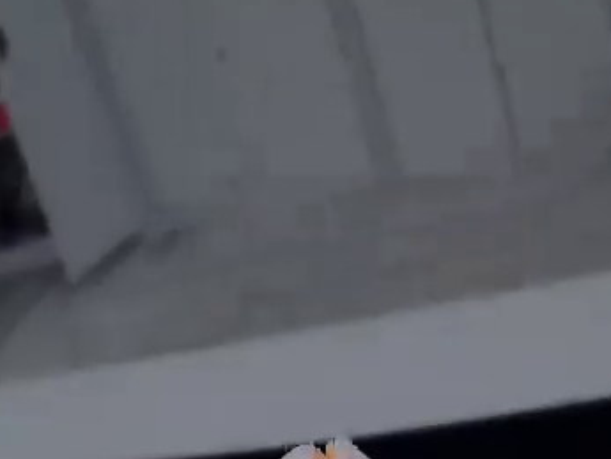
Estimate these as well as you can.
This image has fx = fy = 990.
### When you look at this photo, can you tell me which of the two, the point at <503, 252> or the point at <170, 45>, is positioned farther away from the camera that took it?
point at <170, 45>

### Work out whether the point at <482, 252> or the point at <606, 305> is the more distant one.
point at <482, 252>

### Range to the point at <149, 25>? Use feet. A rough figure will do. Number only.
12

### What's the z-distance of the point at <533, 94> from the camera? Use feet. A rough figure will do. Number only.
11

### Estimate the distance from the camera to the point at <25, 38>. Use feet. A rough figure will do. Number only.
11

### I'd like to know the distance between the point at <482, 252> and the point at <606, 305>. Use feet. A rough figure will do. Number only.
7

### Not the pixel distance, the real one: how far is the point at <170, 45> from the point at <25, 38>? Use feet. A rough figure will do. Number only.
2

